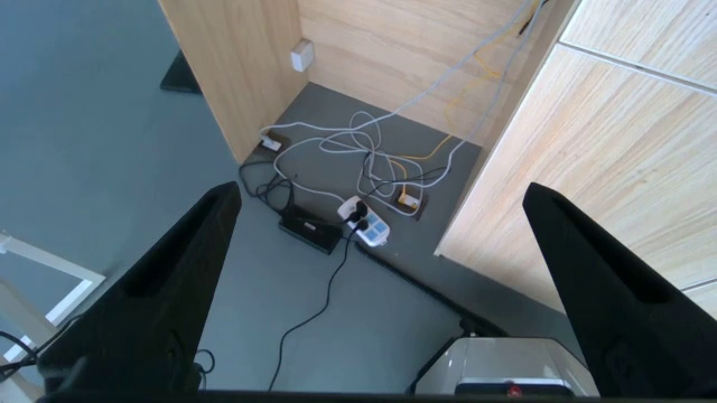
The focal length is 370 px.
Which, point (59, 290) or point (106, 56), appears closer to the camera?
point (59, 290)

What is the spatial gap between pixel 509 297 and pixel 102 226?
119.3 cm

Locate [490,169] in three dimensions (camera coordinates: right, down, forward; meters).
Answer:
(0.241, -0.075, 0.689)

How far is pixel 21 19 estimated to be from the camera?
1451 mm

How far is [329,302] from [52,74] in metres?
1.313

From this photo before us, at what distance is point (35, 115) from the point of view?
49.12 inches

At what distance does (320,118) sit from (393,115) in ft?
0.833

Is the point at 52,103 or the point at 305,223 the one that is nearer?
the point at 305,223

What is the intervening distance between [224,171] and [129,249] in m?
0.350

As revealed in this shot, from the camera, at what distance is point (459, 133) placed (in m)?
1.239

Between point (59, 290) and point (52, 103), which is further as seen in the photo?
point (52, 103)

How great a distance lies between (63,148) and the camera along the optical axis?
47.05 inches

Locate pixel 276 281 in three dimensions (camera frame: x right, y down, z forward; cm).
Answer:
(-23.5, 20.1, 104.4)

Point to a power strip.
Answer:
(370,228)

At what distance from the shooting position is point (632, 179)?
0.568 metres

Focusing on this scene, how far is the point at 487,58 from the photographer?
0.987m

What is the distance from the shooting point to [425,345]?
99.4 cm

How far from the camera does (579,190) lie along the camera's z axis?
24.97 inches
